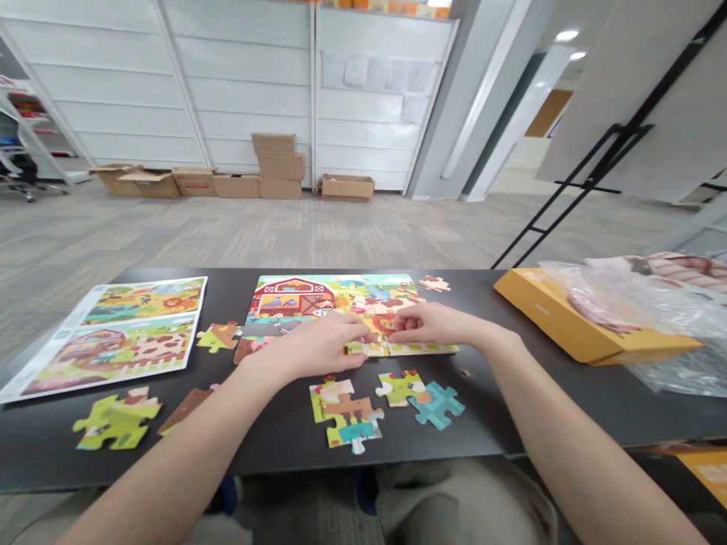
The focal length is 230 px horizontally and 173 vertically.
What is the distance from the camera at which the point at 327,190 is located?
8.454 ft

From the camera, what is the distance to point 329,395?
0.269 metres

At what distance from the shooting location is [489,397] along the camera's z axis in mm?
300

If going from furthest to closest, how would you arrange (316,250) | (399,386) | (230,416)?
(316,250)
(399,386)
(230,416)

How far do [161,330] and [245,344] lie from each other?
0.132 metres

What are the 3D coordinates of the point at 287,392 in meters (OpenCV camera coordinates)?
(-0.092, 0.190, 0.270)

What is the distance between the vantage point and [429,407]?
0.277 metres

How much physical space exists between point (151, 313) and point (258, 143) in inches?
97.40

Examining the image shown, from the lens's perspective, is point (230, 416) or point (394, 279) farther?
point (394, 279)

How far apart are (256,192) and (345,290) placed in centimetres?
250.7

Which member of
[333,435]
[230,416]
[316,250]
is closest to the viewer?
[230,416]

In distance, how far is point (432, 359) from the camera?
0.346 meters

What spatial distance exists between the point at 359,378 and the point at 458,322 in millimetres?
153

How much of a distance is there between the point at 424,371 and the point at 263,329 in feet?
0.791

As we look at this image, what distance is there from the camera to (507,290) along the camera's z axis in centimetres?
49.1

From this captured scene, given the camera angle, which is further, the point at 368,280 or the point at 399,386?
the point at 368,280

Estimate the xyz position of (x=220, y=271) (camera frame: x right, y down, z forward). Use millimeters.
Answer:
(-868, -9, 1335)

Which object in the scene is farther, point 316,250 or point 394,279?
point 316,250

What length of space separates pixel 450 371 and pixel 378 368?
99 mm

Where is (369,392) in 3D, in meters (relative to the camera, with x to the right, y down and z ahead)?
(0.006, 0.191, 0.279)

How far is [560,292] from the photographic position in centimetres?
42.9

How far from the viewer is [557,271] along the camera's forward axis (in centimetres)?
46.2

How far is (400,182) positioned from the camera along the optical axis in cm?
290.7
